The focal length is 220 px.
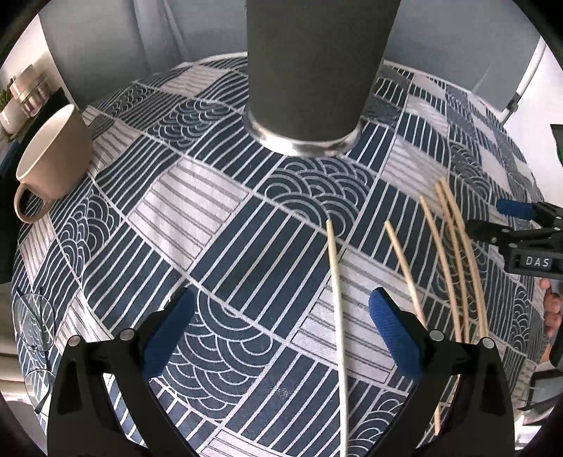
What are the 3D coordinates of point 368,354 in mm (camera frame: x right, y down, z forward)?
(56, 79, 112)

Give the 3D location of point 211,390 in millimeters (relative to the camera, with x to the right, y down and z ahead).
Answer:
(-42, 97, 99)

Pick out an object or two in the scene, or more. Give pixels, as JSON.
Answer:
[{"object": "beige mug", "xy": [53, 158]}]

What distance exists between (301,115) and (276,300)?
12.9 centimetres

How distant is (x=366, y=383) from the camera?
0.340ft

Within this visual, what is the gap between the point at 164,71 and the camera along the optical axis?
24.4 centimetres

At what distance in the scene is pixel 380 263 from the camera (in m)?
0.137

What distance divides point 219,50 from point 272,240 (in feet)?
1.048

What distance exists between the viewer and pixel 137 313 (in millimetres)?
114

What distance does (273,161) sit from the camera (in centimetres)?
16.8

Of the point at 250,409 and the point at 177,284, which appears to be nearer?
the point at 250,409

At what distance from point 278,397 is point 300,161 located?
0.559 ft

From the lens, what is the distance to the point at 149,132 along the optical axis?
18.1 cm

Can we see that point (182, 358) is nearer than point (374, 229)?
Yes

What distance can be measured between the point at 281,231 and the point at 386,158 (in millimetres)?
125

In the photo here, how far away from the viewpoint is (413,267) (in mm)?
137

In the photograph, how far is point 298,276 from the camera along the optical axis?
5.19 inches
